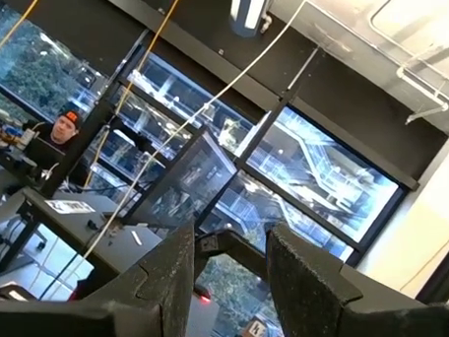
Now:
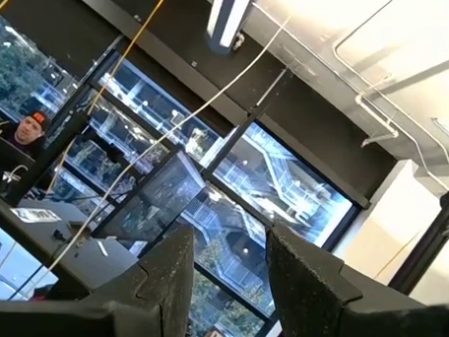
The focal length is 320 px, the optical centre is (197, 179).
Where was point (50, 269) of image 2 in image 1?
[85, 257]
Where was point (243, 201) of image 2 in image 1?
[281, 190]
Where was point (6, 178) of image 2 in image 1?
[44, 176]
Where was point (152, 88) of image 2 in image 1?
[183, 82]
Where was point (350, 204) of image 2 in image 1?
[395, 187]
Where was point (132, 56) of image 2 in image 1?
[158, 49]
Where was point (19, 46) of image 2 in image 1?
[54, 54]
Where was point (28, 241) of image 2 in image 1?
[63, 232]
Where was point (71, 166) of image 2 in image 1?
[109, 164]
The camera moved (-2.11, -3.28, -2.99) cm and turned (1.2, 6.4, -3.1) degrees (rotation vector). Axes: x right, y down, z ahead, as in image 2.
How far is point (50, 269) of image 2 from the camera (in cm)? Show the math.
Match in image 1: (85, 257)
Lens distortion: small
With the camera's turn undone = (85, 257) rotated by (-1.2, -6.4, 3.1) degrees = (38, 261)
Shift in x = 38 - 50 = -12 px
Pixels from centre = 38 - 197 = -159 px
Depth = (focal length * move right - pixels from centre * move ahead) / shift = (320 * (-2.11) - (-159) * (-2.99)) / (-12) = (-675.2 - 475.41) / (-12) = -1150.61 / (-12) = 95.9 cm
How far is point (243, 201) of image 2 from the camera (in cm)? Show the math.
Match in image 1: (281, 190)
Lens distortion: small
With the camera's turn undone = (281, 190) rotated by (-1.2, -6.4, 3.1) degrees = (243, 200)
Shift in y = 200 - 201 = -1 px, too small to triangulate
Estimated depth: about 352.8 cm
